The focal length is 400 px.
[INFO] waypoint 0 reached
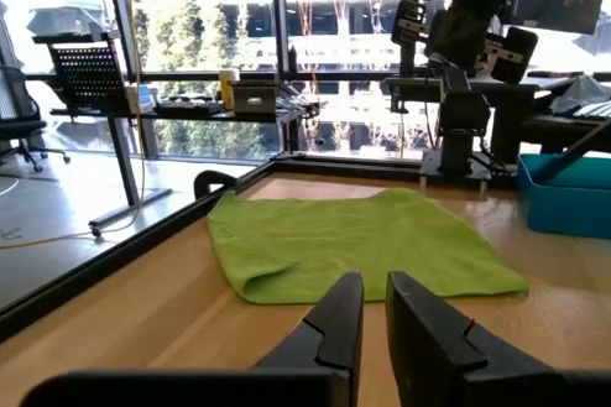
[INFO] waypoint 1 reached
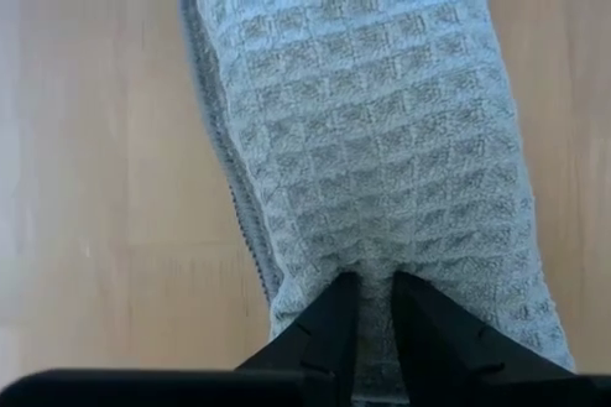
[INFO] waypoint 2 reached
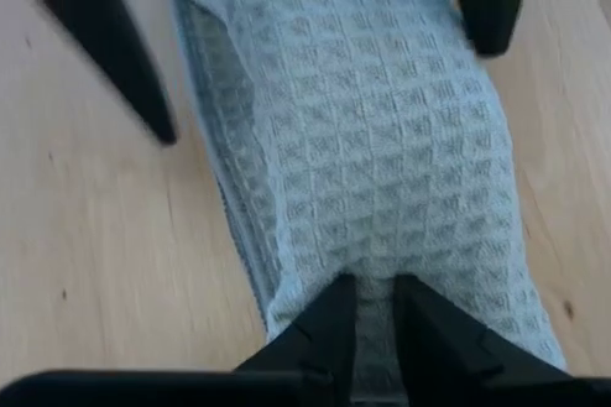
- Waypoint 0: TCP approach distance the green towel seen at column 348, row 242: 15 inches.
